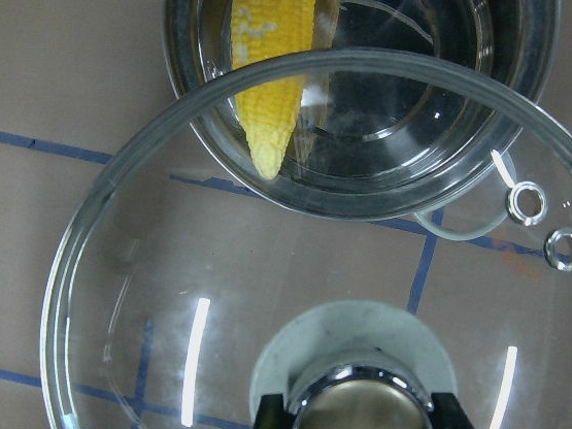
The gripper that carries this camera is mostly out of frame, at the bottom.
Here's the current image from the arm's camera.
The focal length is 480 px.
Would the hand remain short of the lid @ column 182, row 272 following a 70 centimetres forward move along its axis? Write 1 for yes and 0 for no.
0

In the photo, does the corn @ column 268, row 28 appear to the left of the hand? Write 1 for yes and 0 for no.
1

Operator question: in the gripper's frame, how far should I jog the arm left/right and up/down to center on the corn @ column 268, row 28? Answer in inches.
Move the gripper 1.9 inches to the left and 7.4 inches up.

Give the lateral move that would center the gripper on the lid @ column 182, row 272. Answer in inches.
About 5.7 inches to the left, I think.

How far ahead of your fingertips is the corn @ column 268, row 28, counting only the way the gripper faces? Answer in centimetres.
Roughly 19.2 centimetres ahead of the tips.

